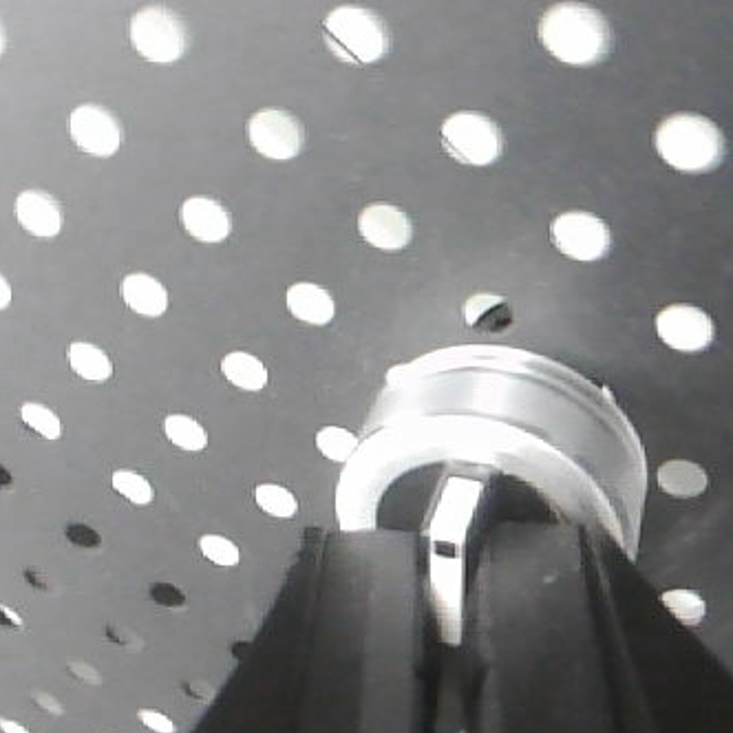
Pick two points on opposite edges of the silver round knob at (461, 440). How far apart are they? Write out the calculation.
Physical size ≈ 3.6 cm
Edge pixels: (359, 430), (645, 459)
Apparent size = sqrt((645 - 359)^2 + (459 - 430)^2) = 287 px
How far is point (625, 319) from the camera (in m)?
0.132
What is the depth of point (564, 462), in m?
0.122
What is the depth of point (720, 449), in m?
0.139
